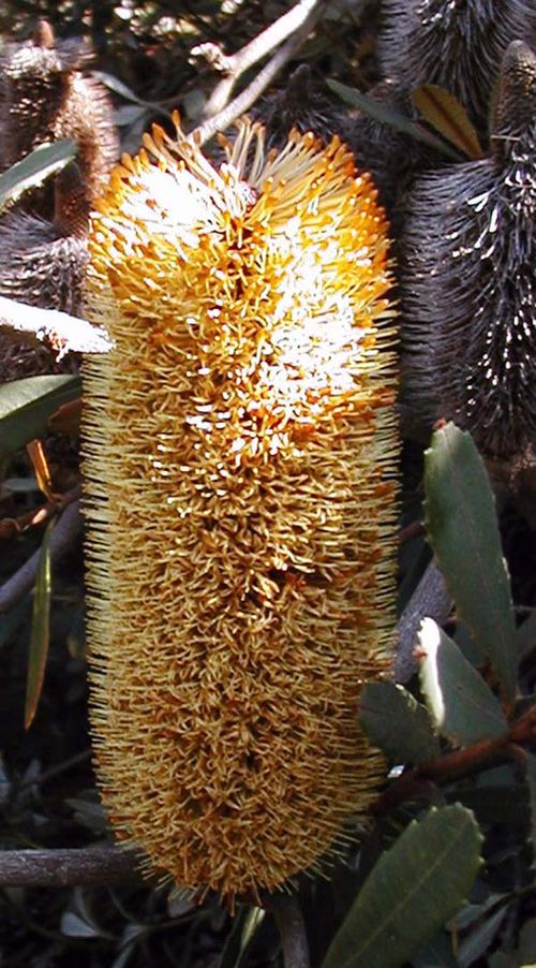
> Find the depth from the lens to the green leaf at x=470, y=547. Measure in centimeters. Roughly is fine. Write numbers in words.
Forty-seven centimetres
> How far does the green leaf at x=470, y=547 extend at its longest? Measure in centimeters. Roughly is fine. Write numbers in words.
Six centimetres
